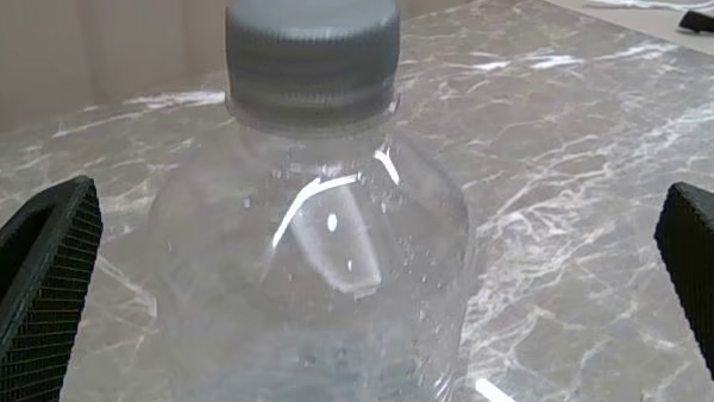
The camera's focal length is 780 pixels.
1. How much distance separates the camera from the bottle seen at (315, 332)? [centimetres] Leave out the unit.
13.6
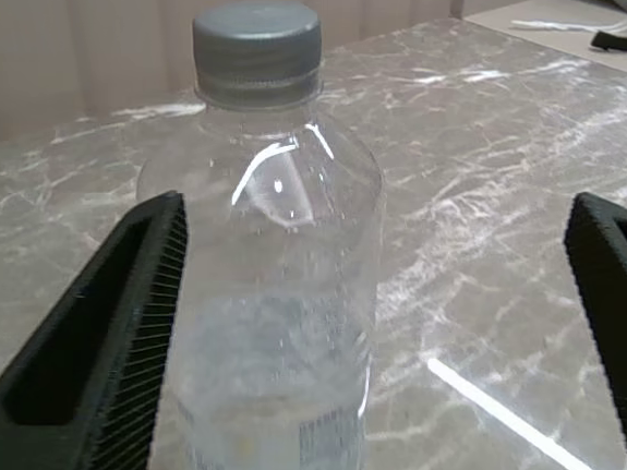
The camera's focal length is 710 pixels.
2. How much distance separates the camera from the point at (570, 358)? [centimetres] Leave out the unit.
32.4
